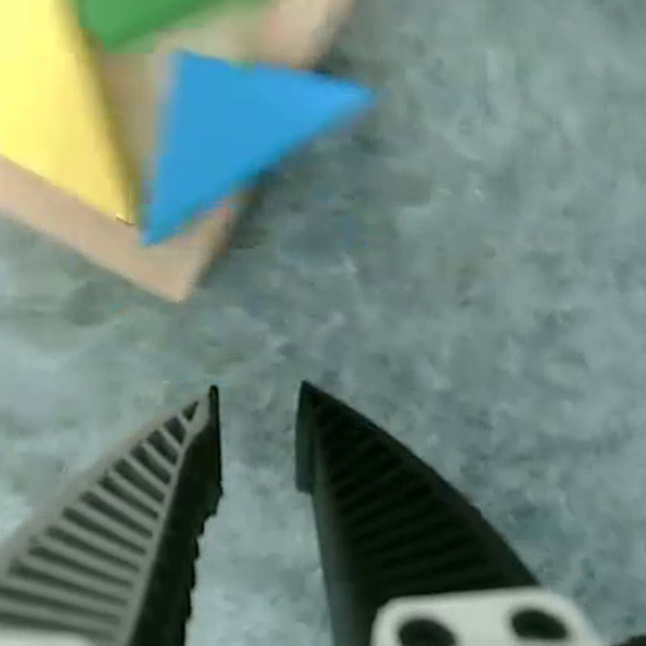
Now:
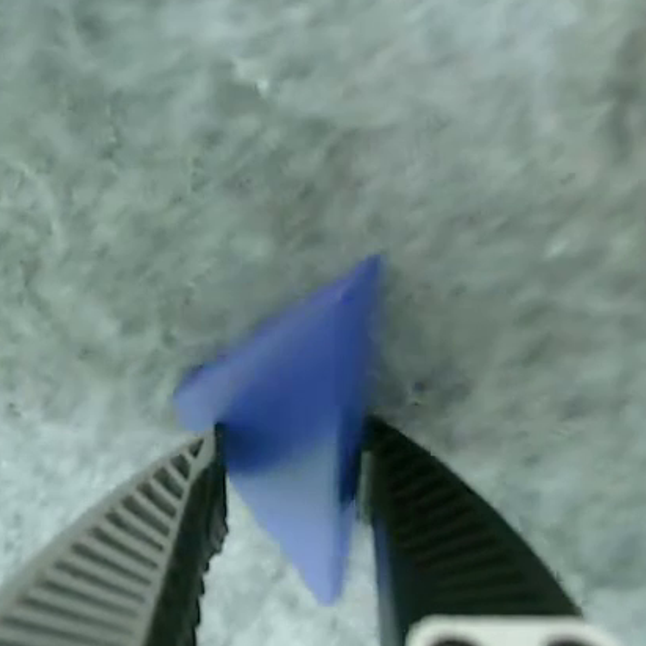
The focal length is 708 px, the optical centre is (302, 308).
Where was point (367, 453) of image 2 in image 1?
on the gripper
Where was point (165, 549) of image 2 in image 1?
on the gripper
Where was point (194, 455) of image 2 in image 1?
on the gripper
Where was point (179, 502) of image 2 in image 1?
on the gripper
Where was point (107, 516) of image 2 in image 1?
on the gripper
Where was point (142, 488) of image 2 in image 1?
on the gripper
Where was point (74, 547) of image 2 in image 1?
on the gripper
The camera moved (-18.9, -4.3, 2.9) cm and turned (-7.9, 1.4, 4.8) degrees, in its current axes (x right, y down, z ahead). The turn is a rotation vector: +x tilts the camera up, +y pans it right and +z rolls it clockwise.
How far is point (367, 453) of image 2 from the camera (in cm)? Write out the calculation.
Same point in image 1: it moves with the camera, so can't triangulate
Depth by eye ≈ 11.2 cm
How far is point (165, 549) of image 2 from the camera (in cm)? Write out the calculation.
Same point in image 1: it moves with the camera, so can't triangulate
Depth by eye ≈ 9.0 cm
